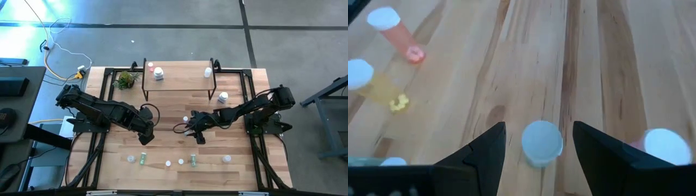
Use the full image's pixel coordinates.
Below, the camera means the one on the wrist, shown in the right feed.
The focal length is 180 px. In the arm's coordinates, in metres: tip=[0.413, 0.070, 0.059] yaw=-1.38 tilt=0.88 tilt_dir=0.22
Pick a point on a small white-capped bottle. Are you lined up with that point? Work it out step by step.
Small white-capped bottle: at (541, 142)
Where the gripper would land if lowered vertically: (541, 132)
Offset right in the picture: about 0.000 m
Offset up in the picture: about -0.007 m
Picture right, in the arm's axes = (cos(yaw), sin(yaw)) = (cos(-1.38), sin(-1.38)) = (0.190, -0.982)
Picture up, in the arm's axes = (-sin(yaw), cos(yaw)) = (0.982, 0.190)
Move = offset right * picture right + offset up * picture up = 0.000 * (0.190, -0.982) + (-0.007) * (0.982, 0.190) = (-0.007, -0.001) m
New position = tip + move = (0.413, 0.070) + (-0.007, -0.001) = (0.406, 0.069) m
Length of the move = sqrt((-0.007)^2 + (-0.001)^2) = 0.007 m
Lined up (within 0.02 m)? 0.007 < 0.02, so yes
